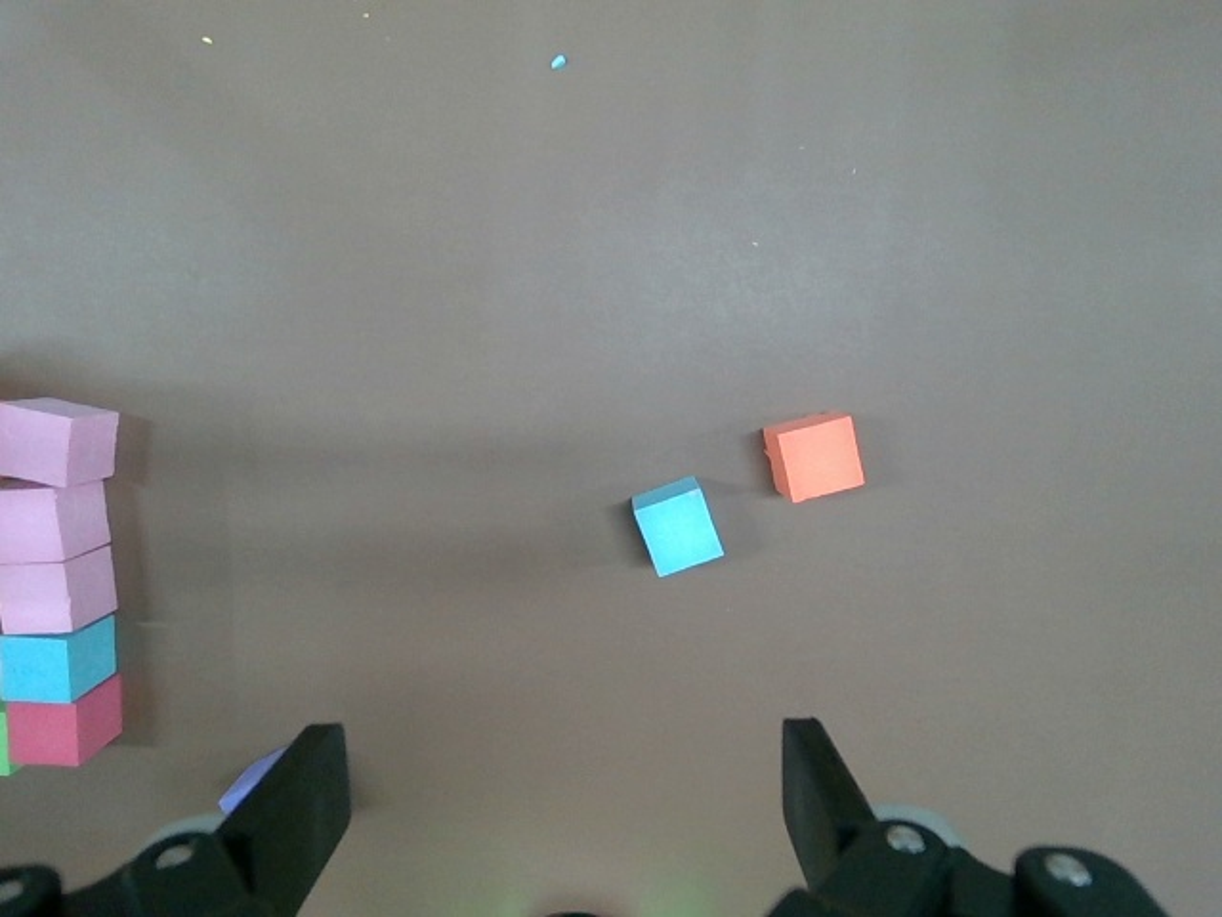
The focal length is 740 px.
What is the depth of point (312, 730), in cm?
15.8
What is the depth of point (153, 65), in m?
0.60
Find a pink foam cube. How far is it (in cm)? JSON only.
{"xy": [48, 524], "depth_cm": 60.5}
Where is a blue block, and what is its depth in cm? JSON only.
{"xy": [673, 514], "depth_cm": 61.1}
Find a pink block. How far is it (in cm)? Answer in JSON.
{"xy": [58, 444], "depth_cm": 59.3}
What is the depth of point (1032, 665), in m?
0.69
